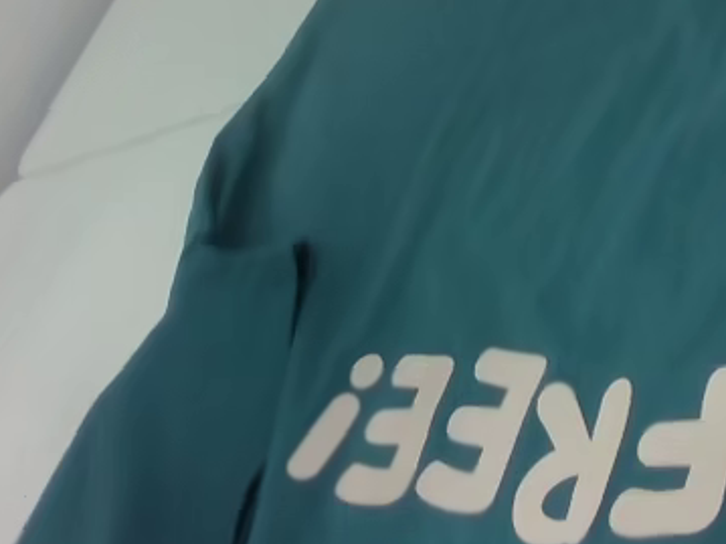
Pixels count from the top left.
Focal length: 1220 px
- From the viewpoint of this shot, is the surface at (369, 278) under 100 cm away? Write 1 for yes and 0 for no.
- 1
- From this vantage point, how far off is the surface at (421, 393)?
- I'd estimate 41.2 cm.
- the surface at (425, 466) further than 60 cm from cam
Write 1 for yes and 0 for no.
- 0
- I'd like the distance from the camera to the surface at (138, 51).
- The depth is 86.7 cm.
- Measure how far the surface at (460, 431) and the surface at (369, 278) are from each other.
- Looks like 10.3 cm.
